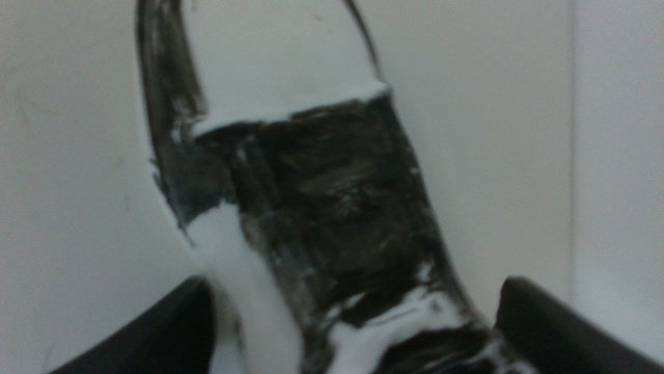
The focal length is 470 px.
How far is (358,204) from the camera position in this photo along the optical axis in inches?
3.11

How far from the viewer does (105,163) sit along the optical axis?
11.2 centimetres

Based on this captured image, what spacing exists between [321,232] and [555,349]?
0.054 meters

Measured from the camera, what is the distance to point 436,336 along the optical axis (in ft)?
0.237

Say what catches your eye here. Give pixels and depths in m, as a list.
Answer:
- shoe (323, 208): 0.077 m

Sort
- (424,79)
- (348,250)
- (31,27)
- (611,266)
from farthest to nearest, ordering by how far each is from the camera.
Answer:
(611,266)
(424,79)
(31,27)
(348,250)

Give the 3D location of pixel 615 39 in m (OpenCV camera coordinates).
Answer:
(0.102, -0.052, 0.165)

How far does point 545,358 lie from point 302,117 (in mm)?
69

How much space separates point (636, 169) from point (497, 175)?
5.3 cm

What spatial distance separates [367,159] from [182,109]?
0.116ft

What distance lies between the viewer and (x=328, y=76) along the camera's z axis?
0.087 metres

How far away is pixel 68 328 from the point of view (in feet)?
0.355

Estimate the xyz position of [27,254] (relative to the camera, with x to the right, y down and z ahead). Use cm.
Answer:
(-6.7, 1.4, 10.5)

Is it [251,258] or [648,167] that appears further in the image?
[648,167]

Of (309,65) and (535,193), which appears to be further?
(535,193)

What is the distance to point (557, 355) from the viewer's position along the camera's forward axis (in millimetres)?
91

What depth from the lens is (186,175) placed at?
88mm

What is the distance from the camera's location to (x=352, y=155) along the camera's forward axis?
3.24 inches
